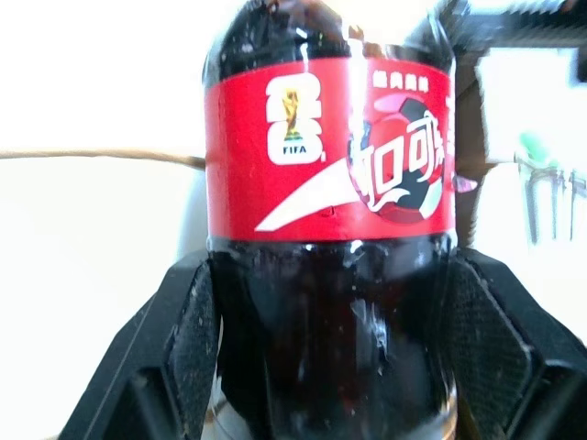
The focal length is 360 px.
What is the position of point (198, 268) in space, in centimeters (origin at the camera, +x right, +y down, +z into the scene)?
(-2.0, 1.1, 8.1)

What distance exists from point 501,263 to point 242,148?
62mm

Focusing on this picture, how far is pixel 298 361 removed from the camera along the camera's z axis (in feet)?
0.241

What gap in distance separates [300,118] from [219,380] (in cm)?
6.3

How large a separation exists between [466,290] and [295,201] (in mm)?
43

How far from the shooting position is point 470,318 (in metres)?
0.077

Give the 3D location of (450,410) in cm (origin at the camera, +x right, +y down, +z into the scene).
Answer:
(3.8, 4.5, 8.5)

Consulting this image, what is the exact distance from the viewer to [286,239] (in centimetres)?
7.2

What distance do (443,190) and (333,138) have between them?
0.097 ft

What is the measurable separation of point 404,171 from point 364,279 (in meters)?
0.023

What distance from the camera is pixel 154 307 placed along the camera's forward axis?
6.9 centimetres

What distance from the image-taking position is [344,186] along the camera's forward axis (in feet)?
0.229

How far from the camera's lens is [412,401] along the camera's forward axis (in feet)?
0.254

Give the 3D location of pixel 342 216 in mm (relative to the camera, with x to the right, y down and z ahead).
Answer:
(10, -1, 70)

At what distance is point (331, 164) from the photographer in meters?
0.069

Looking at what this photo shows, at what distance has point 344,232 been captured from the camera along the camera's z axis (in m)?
0.071

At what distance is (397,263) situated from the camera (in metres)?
0.074
